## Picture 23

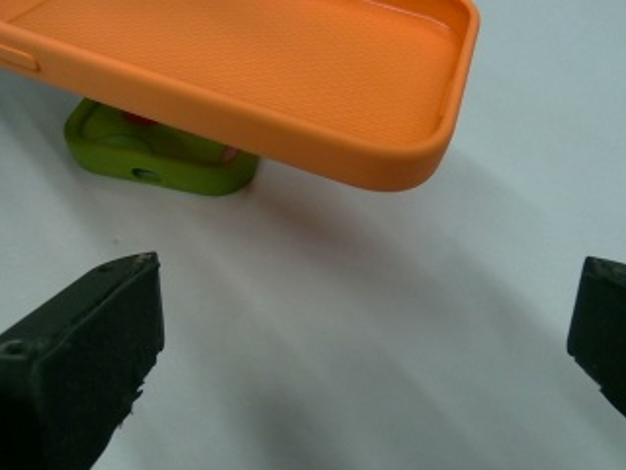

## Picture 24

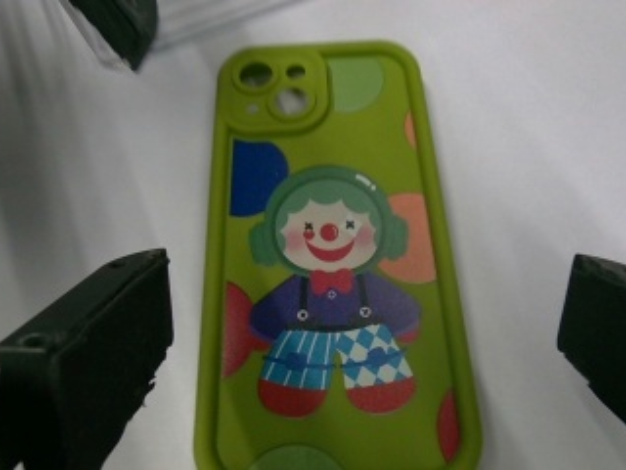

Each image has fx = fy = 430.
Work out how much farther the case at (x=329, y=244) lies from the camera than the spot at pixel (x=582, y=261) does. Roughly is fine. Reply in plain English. 0.05 meters, approximately.
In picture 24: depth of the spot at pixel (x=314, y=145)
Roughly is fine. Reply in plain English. Depth: 0.15 meters.
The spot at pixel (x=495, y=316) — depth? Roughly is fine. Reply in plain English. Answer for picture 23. It's about 0.14 meters away.
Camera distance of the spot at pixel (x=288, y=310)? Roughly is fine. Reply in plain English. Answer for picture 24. Close to 0.12 meters.
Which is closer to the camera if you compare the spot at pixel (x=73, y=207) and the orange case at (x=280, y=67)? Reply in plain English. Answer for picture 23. It looks like the orange case at (x=280, y=67) is nearer.
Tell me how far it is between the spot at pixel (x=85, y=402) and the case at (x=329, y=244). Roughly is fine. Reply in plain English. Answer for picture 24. I'd say 0.08 meters.
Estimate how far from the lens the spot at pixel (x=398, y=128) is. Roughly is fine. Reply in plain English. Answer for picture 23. I'd say 0.10 meters.
